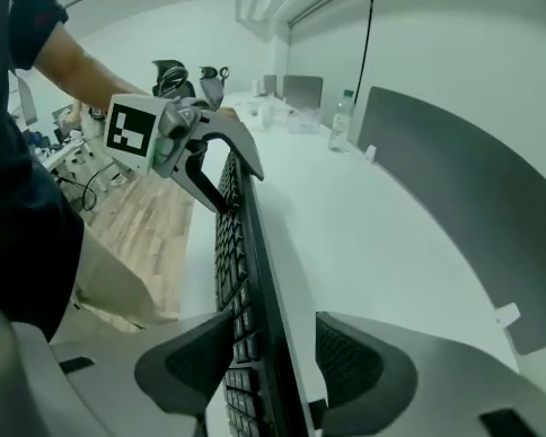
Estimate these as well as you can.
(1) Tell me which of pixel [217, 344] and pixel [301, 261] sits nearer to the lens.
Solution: pixel [217, 344]
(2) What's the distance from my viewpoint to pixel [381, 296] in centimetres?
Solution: 22.7
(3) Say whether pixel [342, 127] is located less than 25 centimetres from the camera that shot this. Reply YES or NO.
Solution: NO
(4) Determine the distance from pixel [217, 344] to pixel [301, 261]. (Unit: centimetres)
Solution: 20.4
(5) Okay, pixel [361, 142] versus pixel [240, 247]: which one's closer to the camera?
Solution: pixel [240, 247]
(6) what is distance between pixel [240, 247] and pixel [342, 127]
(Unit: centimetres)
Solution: 61.3
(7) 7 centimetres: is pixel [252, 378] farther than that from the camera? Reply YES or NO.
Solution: YES
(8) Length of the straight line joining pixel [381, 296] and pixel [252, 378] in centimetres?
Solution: 22.9
